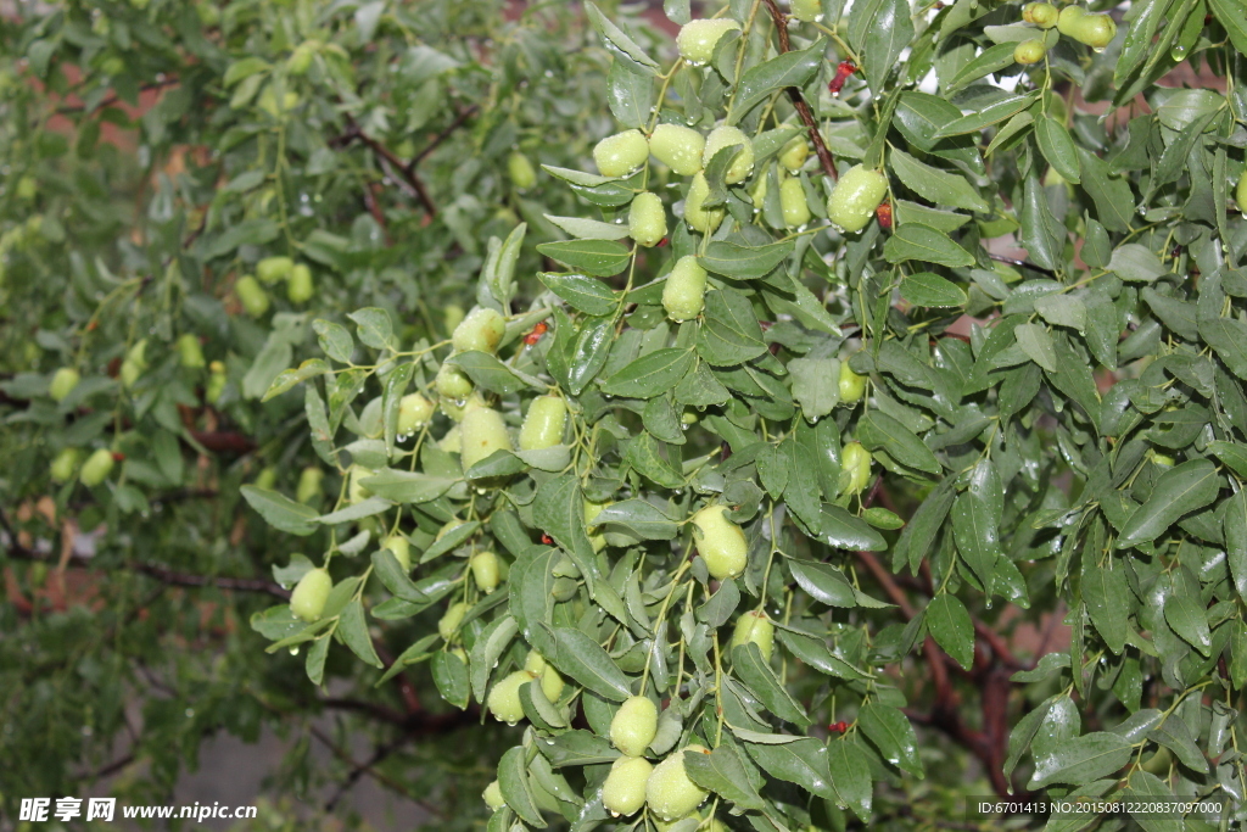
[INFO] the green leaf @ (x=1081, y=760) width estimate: 2.1 centimeters
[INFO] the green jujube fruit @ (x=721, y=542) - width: 2.1 centimeters
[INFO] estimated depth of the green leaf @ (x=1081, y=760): 66.7 centimeters
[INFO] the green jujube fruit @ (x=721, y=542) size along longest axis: 3.1 centimeters
